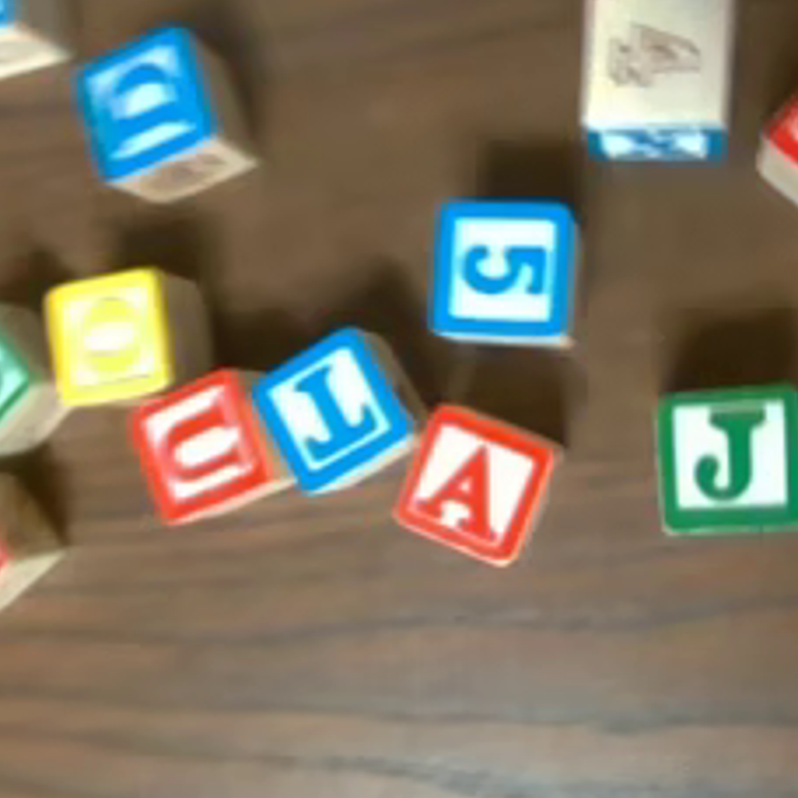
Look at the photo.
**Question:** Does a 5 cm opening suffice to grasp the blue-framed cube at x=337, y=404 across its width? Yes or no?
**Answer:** Yes

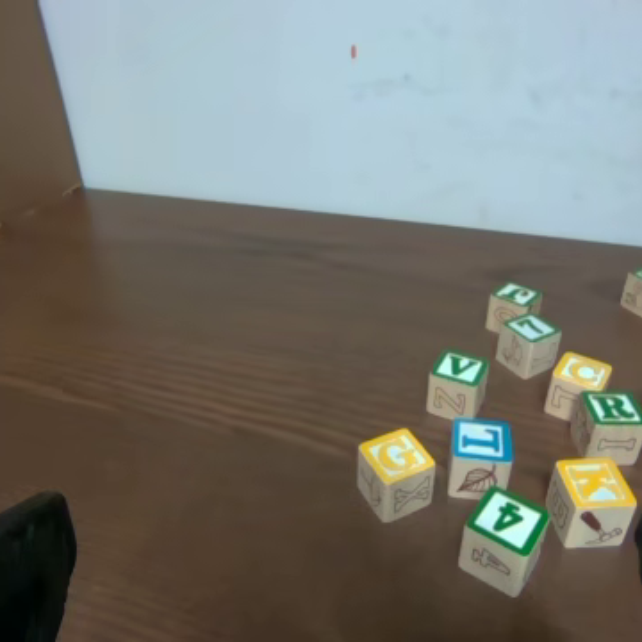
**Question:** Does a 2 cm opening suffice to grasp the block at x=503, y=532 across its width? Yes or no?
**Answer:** No

